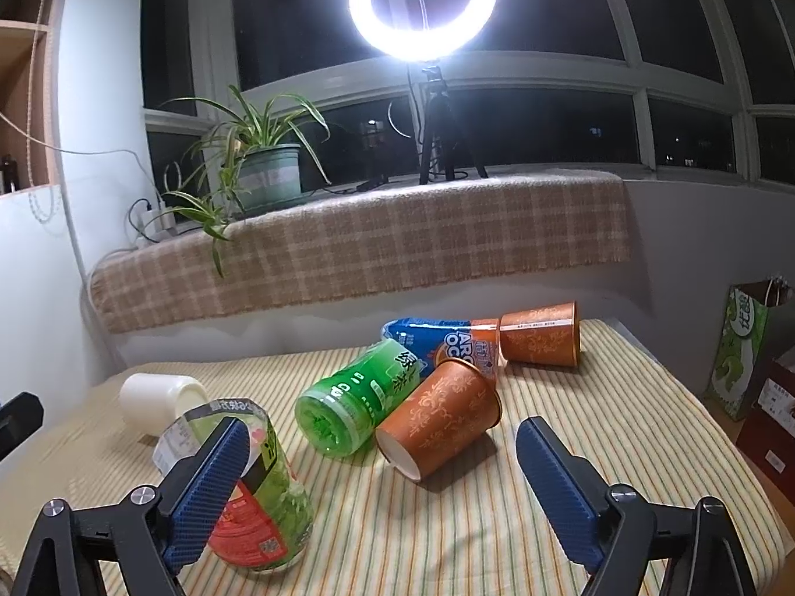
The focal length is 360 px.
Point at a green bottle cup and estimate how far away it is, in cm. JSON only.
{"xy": [339, 412], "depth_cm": 26.7}
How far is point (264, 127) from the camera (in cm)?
54.6
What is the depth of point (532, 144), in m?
1.073
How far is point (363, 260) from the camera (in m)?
0.477
